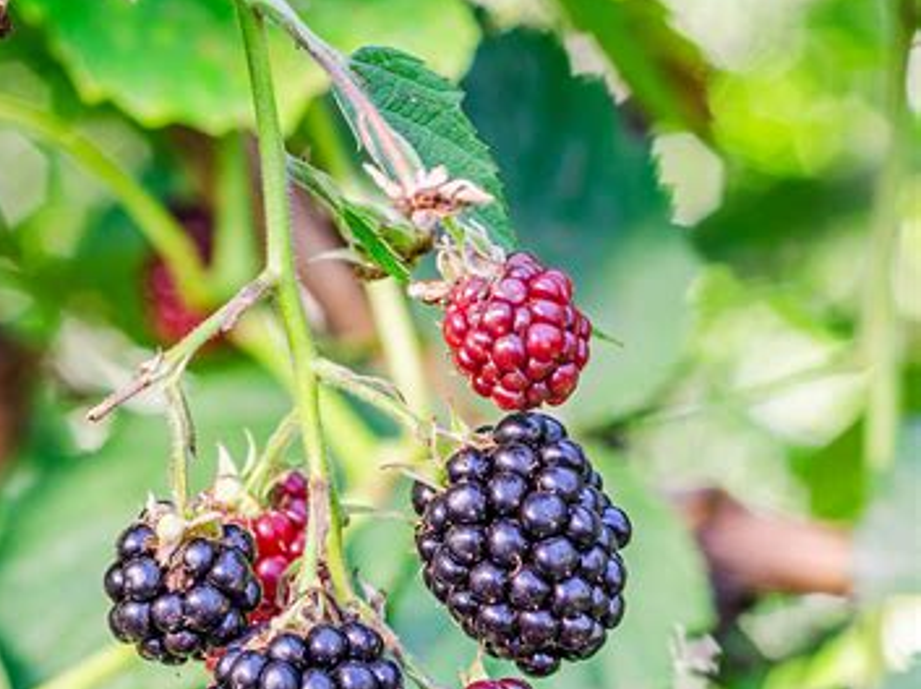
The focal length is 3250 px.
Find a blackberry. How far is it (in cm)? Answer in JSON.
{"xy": [525, 544], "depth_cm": 28.8}
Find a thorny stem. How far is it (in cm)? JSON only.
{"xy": [280, 238], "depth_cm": 28.0}
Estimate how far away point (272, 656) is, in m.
0.291
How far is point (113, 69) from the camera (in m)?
0.395
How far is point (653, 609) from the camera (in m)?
0.420
